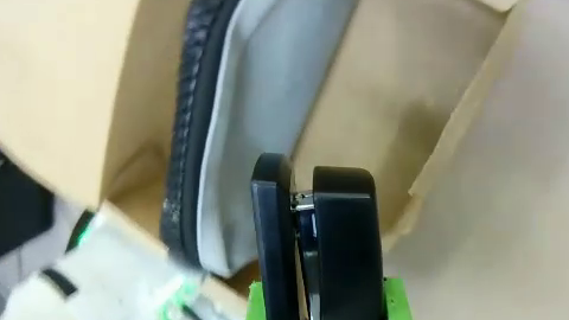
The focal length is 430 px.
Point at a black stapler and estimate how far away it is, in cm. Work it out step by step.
Position in the image: (333, 253)
Endpoints: (267, 311), (384, 299)
Size in the image = sqrt((384 - 267)**2 + (311 - 299)**2) = 118 px
Real size ~ 3.4 cm
Distance = focal length * real size / size in the image = 430 * 3.4 / 118 = 12.4 cm
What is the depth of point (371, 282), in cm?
11.9
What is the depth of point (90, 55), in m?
0.240
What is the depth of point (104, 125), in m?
0.258
